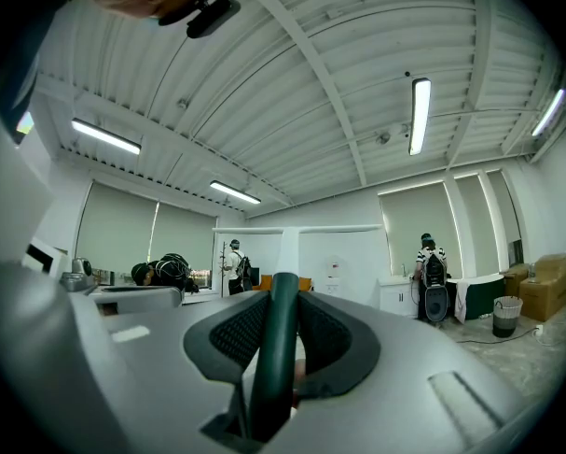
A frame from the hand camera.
Query: Who is nearer to the camera, point (206, 232) or point (326, 244)?
Result: point (326, 244)
Query: Range to point (284, 192)?
Result: about 316 cm
Query: I need to know: is point (191, 113) over 250 cm from the camera?
Result: no
Query: Find the distance between point (225, 289) and point (326, 244).
Result: about 284 cm
Query: How far are point (342, 162) and point (191, 113) from each other?
Result: about 225 cm
Query: Of point (348, 219) and point (225, 289), which sits deeper in the scene?
Result: point (225, 289)
Query: Please tell me the depth of point (342, 162) as seen from the camera.
Result: about 209 cm
